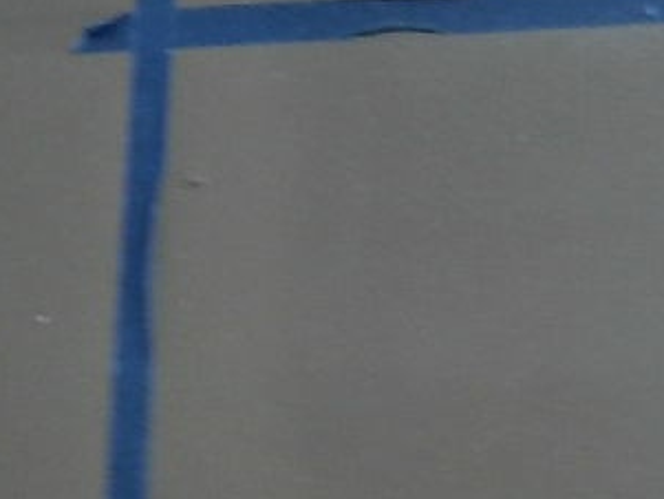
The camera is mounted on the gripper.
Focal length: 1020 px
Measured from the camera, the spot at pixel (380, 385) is 8 in away.
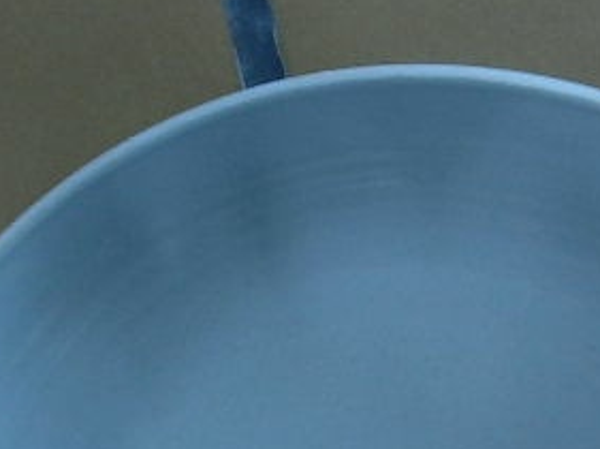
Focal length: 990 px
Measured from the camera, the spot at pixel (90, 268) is 7 in away.
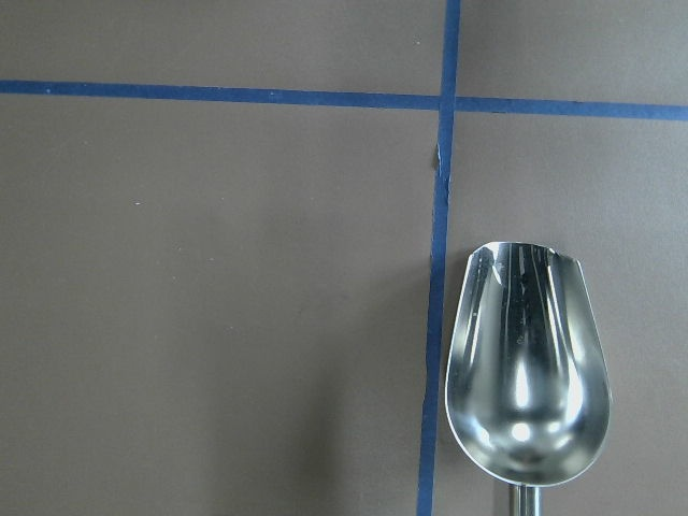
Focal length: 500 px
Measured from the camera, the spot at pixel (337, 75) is 14 in away.
